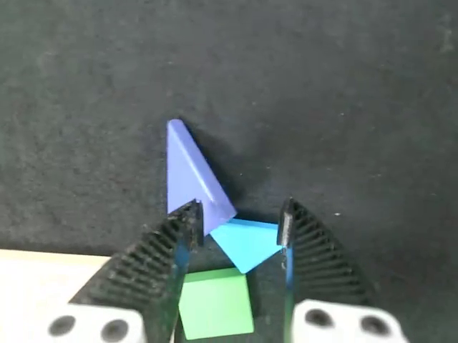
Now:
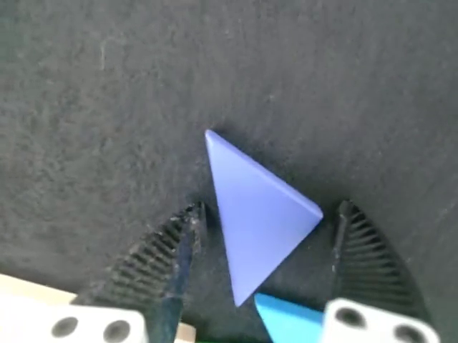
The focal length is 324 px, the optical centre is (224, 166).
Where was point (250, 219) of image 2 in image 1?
[180, 160]
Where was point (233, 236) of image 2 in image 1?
[173, 177]
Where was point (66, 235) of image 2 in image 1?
[57, 208]
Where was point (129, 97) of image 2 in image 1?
[69, 91]
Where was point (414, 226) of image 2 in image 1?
[315, 136]
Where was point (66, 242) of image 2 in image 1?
[58, 214]
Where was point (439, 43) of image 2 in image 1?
out of view
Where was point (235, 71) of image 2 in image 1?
[136, 52]
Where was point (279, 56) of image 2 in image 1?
[163, 31]
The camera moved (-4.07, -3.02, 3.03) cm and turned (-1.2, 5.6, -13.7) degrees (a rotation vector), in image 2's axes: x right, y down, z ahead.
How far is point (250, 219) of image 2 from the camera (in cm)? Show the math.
Same point in image 1: (180, 160)
Lens distortion: small
With the camera's turn undone = (180, 160) rotated by (1.2, -5.6, 13.7) degrees = (151, 139)
Shift in x = 151 − 250 = -99 px
Pixels from centre = 151 − 224 = -73 px
Depth = (focal length × move right − pixels from centre × move ahead) ÷ shift = (324 × (-4.07) − (-73) × 3.03) ÷ (-99) = (-1318.68 − (-221.19)) ÷ (-99) = -1097.49 ÷ (-99) = 11.1 cm
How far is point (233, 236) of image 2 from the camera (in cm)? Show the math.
Same point in image 1: (173, 177)
Lens distortion: small
With the camera's turn undone = (173, 177) rotated by (1.2, -5.6, 13.7) degrees = (140, 154)
Shift in x = 140 − 233 = -93 px
Pixels from centre = 140 − 224 = -84 px
Depth = (focal length × move right − pixels from centre × move ahead) ÷ shift = (324 × (-4.07) − (-84) × 3.03) ÷ (-93) = (-1318.68 − (-254.52)) ÷ (-93) = -1064.16 ÷ (-93) = 11.4 cm
